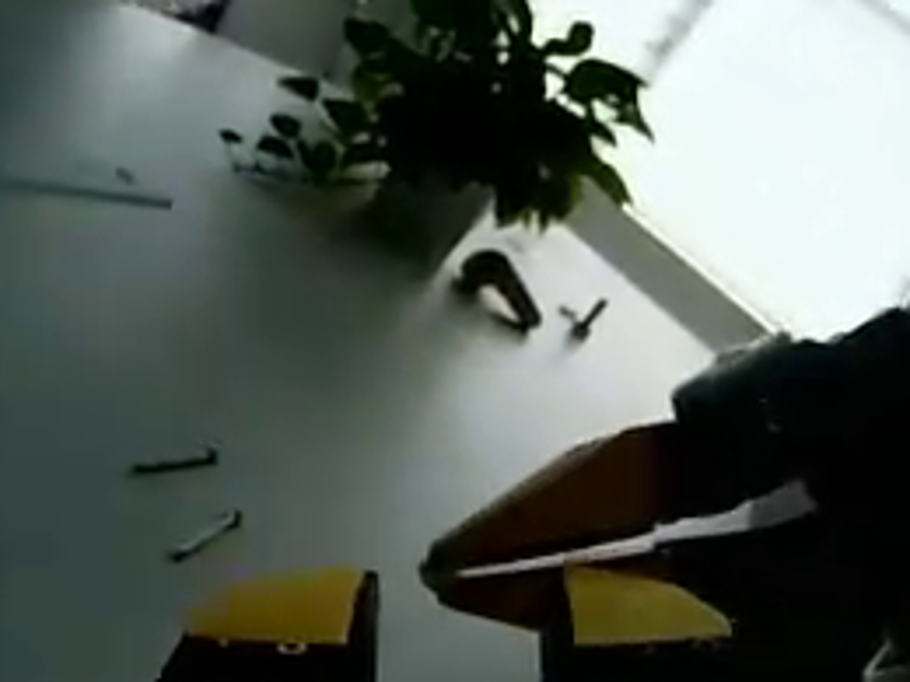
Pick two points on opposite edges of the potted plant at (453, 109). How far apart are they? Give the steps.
Physical size ≈ 36.8 cm
Edges: (355, 60), (627, 196)
Apparent size = √((627 − 355)² + (196 − 60)²) = 304 px
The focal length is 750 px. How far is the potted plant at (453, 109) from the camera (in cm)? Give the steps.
Distance from the camera = focal length × physical size / apparent size = 750 × 36.8 / 304 = 90.8 cm
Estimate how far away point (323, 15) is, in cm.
184.3
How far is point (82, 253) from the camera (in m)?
0.437
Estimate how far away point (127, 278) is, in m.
0.452
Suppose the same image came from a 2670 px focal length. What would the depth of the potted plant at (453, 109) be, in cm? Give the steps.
Distance from the camera = focal length × physical size / apparent size = 2670 × 36.8 / 304 = 323.2 cm
